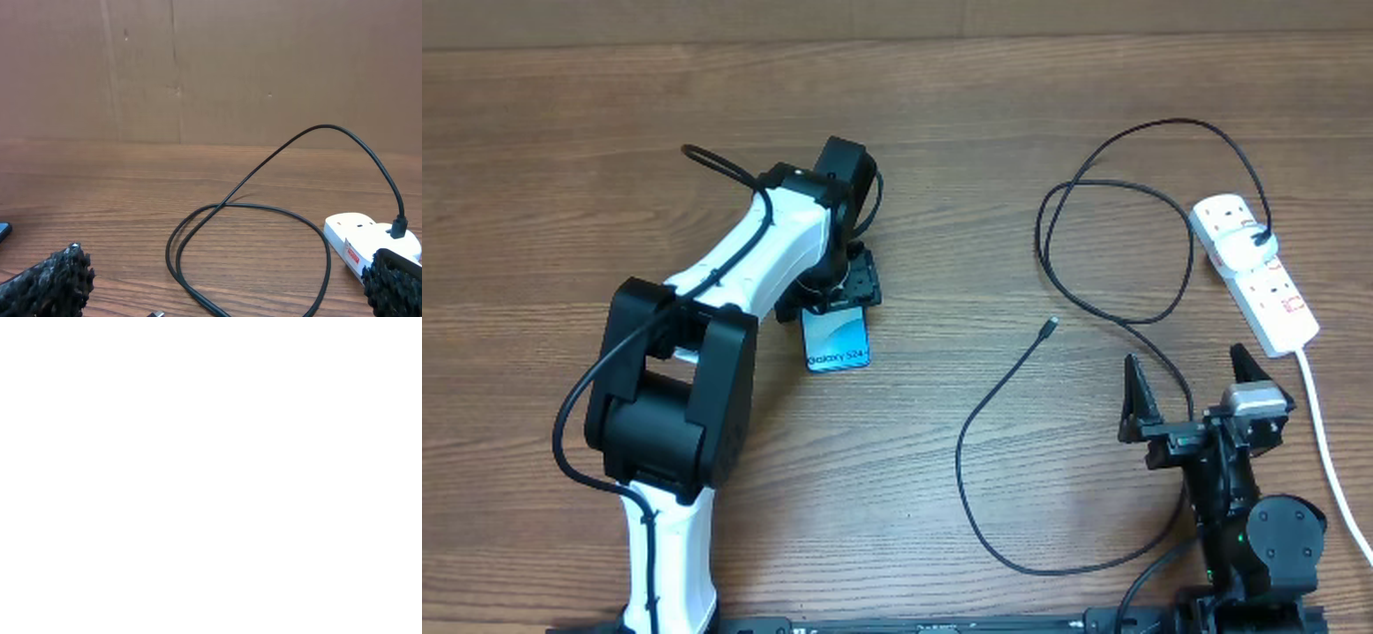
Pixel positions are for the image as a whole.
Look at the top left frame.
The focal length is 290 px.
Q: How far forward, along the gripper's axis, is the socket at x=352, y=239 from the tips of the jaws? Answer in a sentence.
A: The forward distance from the fingertips along the gripper's axis to the socket at x=352, y=239 is 160 millimetres.
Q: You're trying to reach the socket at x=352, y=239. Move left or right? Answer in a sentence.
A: To bring the tool in line with the socket at x=352, y=239, nudge it right.
